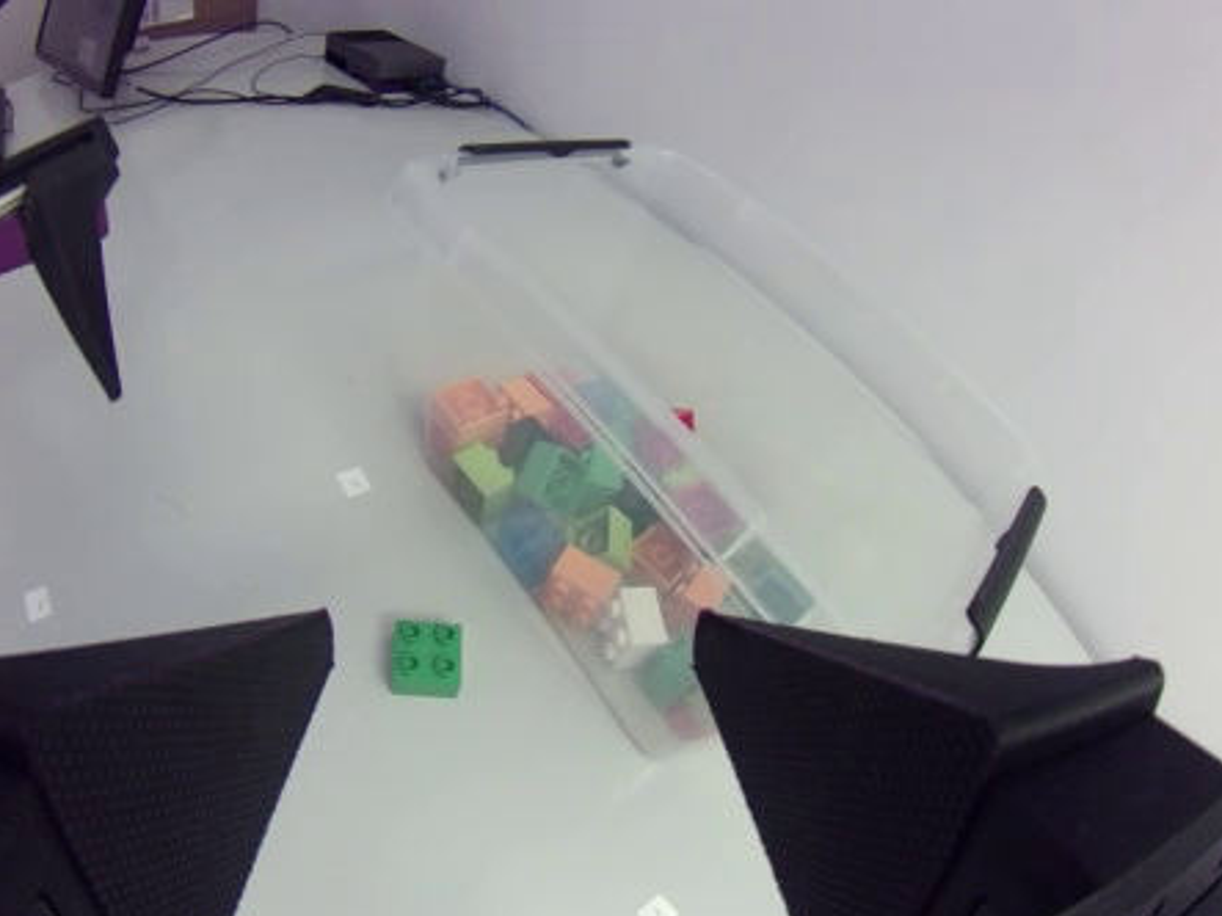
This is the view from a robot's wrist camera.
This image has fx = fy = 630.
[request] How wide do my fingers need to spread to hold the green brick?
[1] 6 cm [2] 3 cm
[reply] [2] 3 cm
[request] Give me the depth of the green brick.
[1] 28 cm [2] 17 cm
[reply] [1] 28 cm
